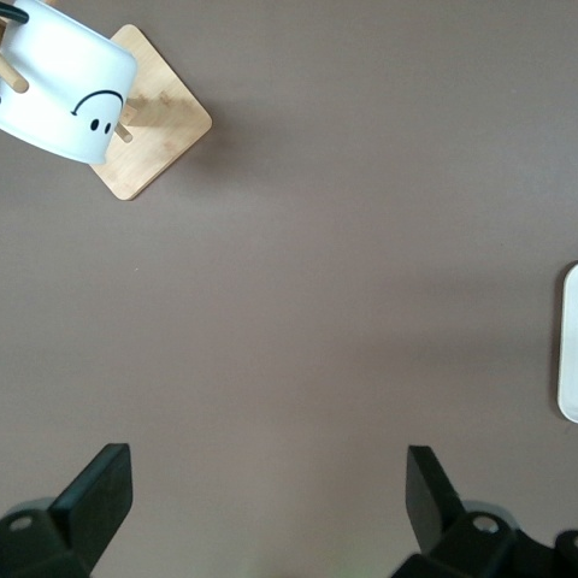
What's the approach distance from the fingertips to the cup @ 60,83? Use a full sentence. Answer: Only counting the approach direction, the cup @ 60,83 is forward of the fingertip plane by 0.177 meters.
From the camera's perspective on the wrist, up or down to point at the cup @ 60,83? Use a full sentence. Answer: Judging by the wrist camera, the tool tip reaches alignment with the cup @ 60,83 by moving up.
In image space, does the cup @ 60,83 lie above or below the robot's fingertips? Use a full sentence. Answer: The cup @ 60,83 appears above the robot's fingertips in the picture.
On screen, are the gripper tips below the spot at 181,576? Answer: No.
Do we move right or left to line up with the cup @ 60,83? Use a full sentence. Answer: Horizontally, the cup @ 60,83 is offset from the gripper to the left.
